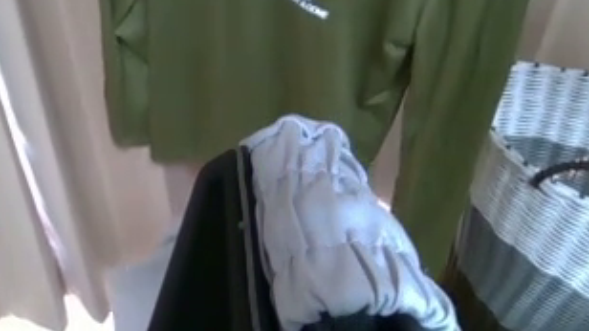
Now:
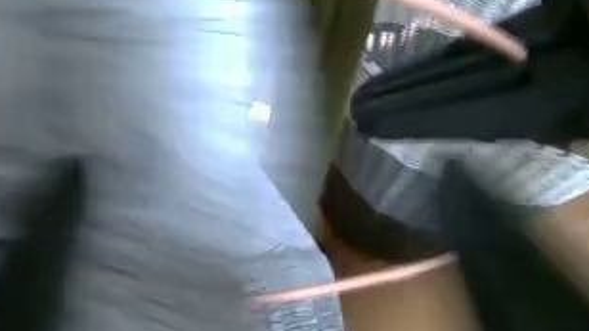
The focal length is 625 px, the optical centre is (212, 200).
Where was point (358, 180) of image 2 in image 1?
[485, 287]
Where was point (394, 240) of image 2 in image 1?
out of view
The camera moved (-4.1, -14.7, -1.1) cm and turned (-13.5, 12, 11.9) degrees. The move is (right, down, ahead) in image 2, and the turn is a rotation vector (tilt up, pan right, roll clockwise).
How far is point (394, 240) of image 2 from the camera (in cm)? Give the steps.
In image 1: out of view, so can't triangulate
Depth ≈ 120.6 cm
